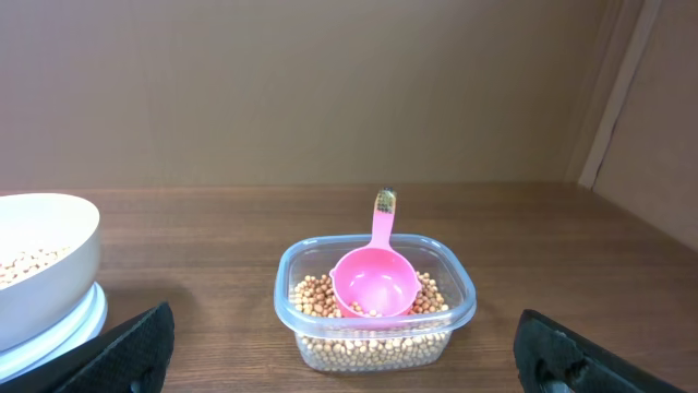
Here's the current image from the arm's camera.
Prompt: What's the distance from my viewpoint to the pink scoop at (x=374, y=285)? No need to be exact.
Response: About 33 cm.

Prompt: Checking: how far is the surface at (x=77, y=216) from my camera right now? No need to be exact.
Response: About 33 cm.

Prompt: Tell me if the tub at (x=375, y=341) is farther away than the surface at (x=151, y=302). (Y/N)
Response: N.

